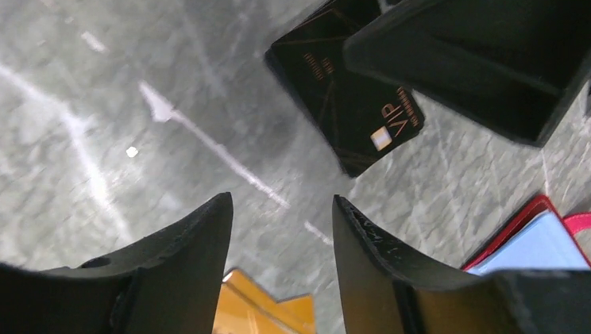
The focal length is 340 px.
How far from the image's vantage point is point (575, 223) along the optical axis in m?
0.26

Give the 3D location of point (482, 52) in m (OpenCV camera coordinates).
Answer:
(0.061, -0.038, 0.111)

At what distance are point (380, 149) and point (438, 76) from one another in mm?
73

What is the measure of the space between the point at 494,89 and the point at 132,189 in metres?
0.17

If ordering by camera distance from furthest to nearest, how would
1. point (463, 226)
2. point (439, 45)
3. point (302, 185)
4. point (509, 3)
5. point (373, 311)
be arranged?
1. point (463, 226)
2. point (302, 185)
3. point (439, 45)
4. point (509, 3)
5. point (373, 311)

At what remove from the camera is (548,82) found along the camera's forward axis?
0.330ft

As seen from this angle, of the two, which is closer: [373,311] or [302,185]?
[373,311]

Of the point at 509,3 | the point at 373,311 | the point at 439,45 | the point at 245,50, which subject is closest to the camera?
the point at 373,311

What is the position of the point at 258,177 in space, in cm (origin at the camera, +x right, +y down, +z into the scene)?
(-2.0, 0.6, 18.7)

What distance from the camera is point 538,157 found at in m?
0.24

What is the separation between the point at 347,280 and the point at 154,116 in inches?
4.70

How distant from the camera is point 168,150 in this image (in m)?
0.17

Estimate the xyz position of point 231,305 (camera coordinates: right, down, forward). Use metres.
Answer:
(-0.038, 0.082, 0.204)

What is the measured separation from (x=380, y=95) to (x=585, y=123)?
0.17 metres

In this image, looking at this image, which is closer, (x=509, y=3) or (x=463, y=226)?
(x=509, y=3)

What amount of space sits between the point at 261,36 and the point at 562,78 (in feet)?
0.40

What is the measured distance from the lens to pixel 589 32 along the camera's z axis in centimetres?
9.0

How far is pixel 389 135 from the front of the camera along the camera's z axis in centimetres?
19.4

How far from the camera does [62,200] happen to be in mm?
165

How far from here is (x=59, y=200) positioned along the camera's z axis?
165 millimetres

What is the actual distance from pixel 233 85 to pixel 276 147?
4.0 cm

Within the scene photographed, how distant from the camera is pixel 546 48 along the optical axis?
0.328 ft

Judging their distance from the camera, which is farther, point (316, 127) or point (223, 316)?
point (223, 316)
